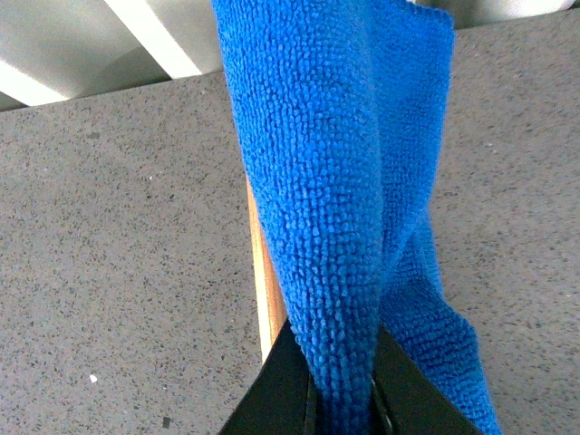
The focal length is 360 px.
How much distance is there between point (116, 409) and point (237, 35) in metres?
0.286

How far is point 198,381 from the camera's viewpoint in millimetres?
266

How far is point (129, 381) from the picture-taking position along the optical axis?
275 millimetres

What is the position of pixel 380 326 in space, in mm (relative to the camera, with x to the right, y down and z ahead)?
(19, 22, 77)

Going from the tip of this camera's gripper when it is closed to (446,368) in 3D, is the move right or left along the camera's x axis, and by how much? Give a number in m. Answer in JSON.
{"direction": "right", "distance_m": 0.035}

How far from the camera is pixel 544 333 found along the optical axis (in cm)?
24.1

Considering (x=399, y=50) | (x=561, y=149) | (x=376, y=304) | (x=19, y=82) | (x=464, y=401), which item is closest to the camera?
(x=376, y=304)

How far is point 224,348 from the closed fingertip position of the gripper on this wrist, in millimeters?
191

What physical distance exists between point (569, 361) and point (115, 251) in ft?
1.120

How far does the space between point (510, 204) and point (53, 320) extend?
1.214 ft

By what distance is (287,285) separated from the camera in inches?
2.89

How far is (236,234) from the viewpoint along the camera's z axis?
28.6 centimetres

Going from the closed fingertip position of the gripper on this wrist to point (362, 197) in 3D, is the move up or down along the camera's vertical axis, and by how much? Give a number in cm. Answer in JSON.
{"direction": "up", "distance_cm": 2.7}

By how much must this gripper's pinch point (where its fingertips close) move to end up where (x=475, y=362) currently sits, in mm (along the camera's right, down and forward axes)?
(44, 18, 0)

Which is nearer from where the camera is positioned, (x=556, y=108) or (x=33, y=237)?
(x=556, y=108)

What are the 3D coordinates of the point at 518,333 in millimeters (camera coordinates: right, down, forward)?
(156, 75, 243)

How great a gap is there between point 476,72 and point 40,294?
40.6cm

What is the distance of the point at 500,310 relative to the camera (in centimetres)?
24.8

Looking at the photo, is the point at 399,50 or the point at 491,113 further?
the point at 491,113

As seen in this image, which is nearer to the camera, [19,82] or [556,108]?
[556,108]

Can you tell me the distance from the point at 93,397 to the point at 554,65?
1.451 feet

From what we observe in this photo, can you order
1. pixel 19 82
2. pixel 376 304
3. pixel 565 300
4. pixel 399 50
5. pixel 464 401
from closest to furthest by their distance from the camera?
1. pixel 376 304
2. pixel 464 401
3. pixel 399 50
4. pixel 565 300
5. pixel 19 82

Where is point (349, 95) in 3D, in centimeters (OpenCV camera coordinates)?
(1.4, -3.0, 8.4)

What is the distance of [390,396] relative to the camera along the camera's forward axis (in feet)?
0.201

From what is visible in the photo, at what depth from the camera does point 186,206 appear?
0.298 meters

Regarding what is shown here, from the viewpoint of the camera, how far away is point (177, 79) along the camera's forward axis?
12.88 inches

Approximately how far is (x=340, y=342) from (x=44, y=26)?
13.99 inches
